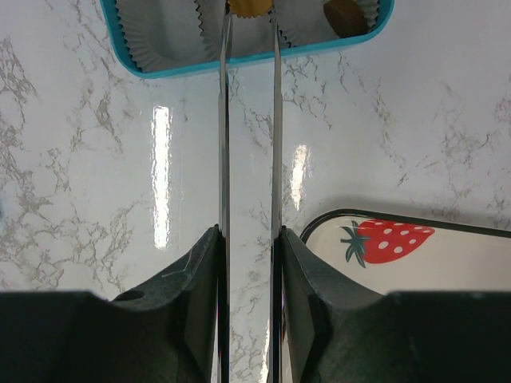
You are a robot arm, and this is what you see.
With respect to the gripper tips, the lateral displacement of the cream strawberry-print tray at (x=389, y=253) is 0.138 m to the right.
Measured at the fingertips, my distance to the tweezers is 0.031 m.
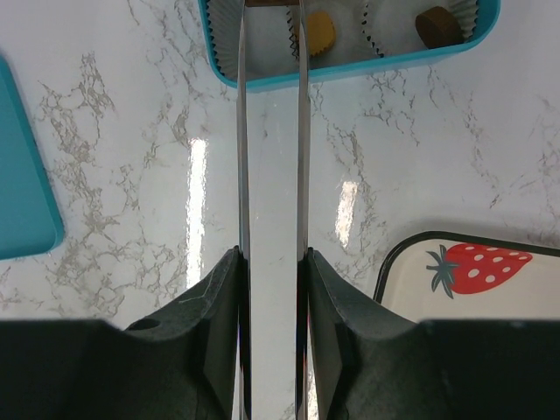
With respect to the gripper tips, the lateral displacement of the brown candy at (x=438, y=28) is 0.115 m to the right.
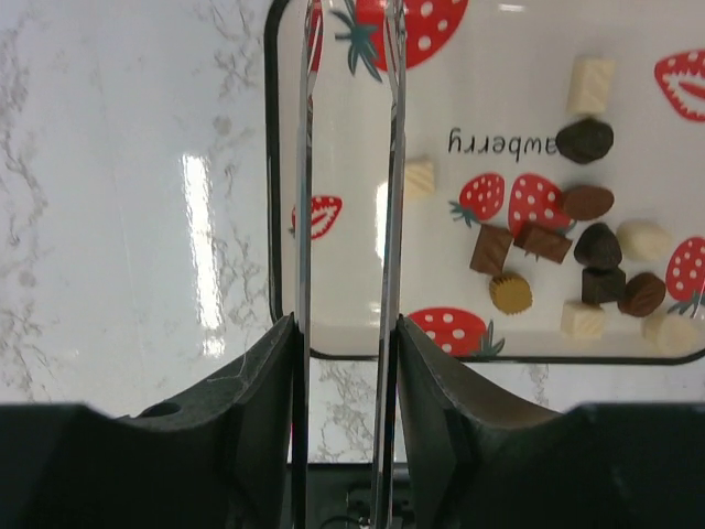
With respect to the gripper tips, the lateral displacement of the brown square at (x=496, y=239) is 0.107 m to the right.
